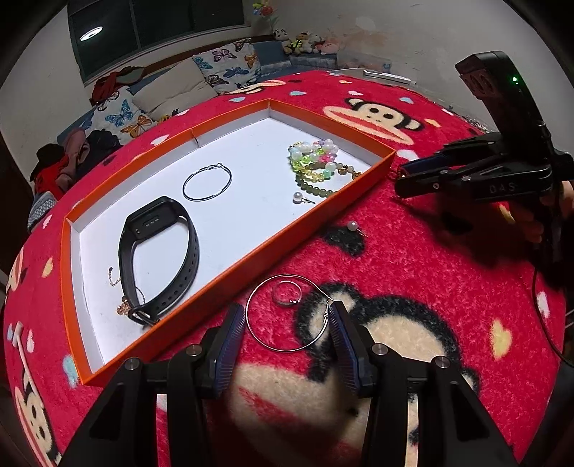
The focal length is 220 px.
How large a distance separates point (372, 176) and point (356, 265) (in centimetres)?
7.8

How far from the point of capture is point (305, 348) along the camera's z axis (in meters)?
0.115

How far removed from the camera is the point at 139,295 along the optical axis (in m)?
0.133

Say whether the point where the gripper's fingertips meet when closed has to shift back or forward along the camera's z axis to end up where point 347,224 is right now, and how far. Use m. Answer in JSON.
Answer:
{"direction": "forward", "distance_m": 0.031}

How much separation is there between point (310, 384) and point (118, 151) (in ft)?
1.450

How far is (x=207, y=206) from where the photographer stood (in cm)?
17.7

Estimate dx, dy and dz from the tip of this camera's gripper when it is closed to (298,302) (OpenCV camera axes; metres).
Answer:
(0.007, -0.003, 0.000)

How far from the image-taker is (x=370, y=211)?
6.79 inches

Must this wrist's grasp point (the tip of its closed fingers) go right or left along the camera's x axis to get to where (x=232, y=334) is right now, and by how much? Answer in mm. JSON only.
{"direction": "left", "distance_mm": 25}

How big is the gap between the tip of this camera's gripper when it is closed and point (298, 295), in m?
0.010

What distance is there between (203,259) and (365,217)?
0.420 ft

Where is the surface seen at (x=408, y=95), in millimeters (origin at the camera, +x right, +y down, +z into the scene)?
(278, -354, 356)

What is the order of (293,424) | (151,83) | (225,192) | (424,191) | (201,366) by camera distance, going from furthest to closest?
(151,83), (225,192), (424,191), (293,424), (201,366)

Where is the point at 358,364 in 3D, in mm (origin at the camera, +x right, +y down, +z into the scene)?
(25, 40, 68)

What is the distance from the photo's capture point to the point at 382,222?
165mm

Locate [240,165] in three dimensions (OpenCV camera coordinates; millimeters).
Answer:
(-47, -85, 207)

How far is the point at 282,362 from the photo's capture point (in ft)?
0.365

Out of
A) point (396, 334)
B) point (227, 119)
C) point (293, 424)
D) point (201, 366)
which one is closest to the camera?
point (201, 366)

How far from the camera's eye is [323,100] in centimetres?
31.5

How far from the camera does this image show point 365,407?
0.304ft

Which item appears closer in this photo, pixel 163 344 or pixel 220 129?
pixel 163 344

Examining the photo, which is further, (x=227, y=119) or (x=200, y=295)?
(x=227, y=119)

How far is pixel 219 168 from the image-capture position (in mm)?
206

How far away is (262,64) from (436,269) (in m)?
2.316

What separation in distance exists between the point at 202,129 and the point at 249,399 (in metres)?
0.266

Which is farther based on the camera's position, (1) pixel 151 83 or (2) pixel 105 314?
(1) pixel 151 83

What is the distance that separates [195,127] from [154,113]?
4.935ft
